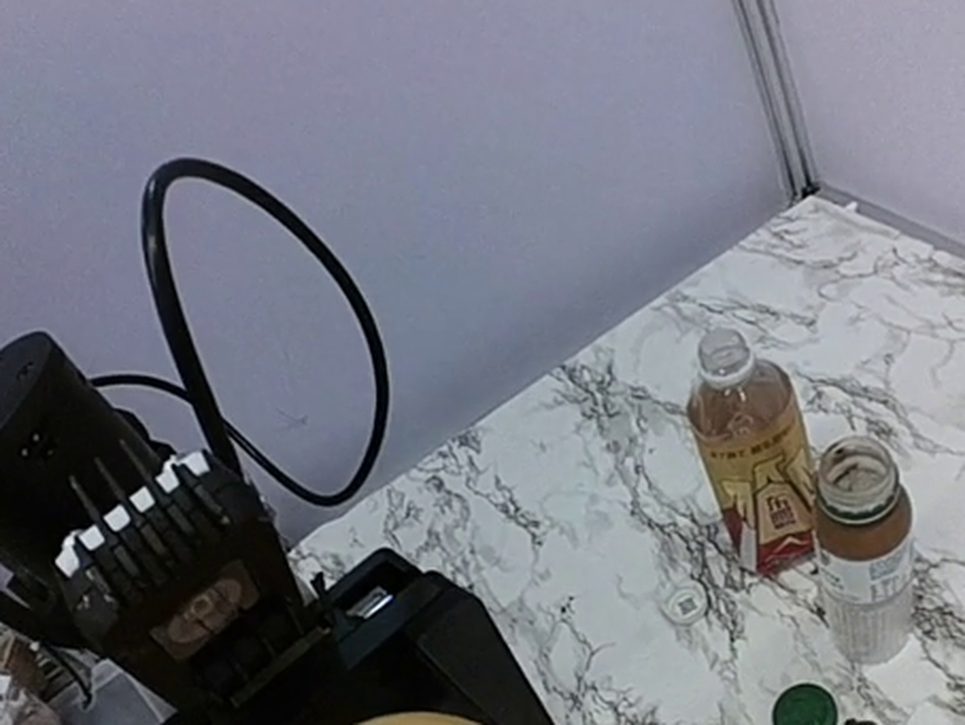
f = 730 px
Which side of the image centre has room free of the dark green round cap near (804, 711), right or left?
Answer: left
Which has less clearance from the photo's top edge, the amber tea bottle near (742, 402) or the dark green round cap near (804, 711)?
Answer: the amber tea bottle
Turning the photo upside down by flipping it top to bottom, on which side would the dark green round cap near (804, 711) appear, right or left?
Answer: right
